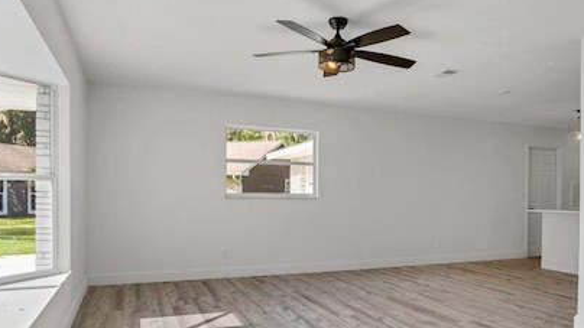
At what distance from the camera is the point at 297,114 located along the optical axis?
6.58 meters

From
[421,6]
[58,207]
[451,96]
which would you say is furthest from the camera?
[451,96]

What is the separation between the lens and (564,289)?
5179mm

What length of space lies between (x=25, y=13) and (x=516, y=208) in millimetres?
7816

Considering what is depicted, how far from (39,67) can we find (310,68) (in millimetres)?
2404

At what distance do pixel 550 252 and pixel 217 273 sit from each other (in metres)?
4.83

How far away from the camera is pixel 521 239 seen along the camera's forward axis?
7.93m

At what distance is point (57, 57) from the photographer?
10.6 ft

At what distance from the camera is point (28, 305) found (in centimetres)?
272

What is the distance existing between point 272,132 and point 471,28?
3.45 meters

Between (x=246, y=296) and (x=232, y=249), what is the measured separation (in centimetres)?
128

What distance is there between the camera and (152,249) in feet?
19.0

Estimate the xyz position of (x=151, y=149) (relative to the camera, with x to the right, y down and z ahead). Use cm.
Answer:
(-173, -17, 586)

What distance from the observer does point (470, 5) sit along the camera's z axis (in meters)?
3.14

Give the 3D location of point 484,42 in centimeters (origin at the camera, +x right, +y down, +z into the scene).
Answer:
(165, -103, 387)

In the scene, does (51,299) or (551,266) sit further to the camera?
(551,266)

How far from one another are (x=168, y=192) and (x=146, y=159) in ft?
1.58

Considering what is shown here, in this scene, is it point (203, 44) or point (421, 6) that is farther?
point (203, 44)

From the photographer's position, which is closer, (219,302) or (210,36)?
(210,36)

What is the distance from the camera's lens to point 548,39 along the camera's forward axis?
3.74 meters

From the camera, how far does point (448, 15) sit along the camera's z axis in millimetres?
3328

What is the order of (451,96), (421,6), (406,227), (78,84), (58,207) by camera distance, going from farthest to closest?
(406,227) > (451,96) > (78,84) > (58,207) > (421,6)

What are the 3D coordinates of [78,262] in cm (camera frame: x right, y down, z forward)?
(-204, 95, 453)
